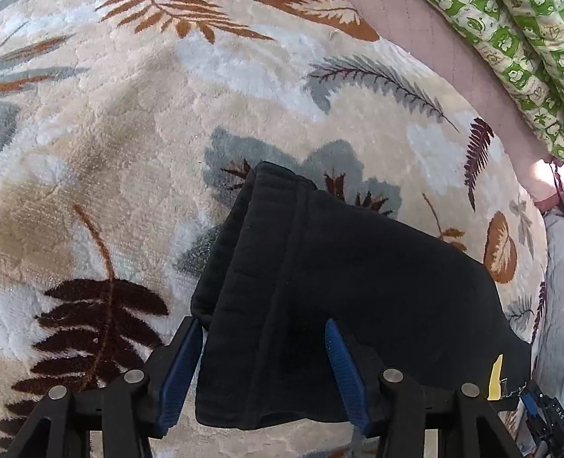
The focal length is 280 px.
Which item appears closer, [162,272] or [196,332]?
[196,332]

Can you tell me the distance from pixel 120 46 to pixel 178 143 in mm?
92

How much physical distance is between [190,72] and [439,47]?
1.168ft

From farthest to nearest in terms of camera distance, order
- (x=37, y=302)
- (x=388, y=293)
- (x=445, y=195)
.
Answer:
(x=445, y=195) → (x=388, y=293) → (x=37, y=302)

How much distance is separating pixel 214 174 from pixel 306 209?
55mm

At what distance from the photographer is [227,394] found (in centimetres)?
9.8

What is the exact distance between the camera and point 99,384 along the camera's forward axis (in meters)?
0.093

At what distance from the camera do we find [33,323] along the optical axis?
0.083 m

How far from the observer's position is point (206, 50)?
0.163m

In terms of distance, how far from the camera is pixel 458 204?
25.9 cm

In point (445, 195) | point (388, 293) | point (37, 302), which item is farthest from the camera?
point (445, 195)

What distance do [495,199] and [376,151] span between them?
0.266 meters

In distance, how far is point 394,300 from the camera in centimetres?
13.7

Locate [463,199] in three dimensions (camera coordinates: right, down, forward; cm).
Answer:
(20.8, -3.7, 26.7)

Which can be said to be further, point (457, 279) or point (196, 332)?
point (457, 279)

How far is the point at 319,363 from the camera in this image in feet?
0.383

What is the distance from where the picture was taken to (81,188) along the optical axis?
4.29 inches

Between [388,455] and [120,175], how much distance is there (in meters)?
0.154

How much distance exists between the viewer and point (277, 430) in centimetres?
12.9

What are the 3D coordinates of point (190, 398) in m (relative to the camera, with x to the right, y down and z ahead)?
(-0.044, 0.083, 0.112)

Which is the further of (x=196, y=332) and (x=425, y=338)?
(x=425, y=338)

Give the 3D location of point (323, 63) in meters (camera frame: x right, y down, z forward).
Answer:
(0.039, -0.147, 0.214)

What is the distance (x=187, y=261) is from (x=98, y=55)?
0.151m
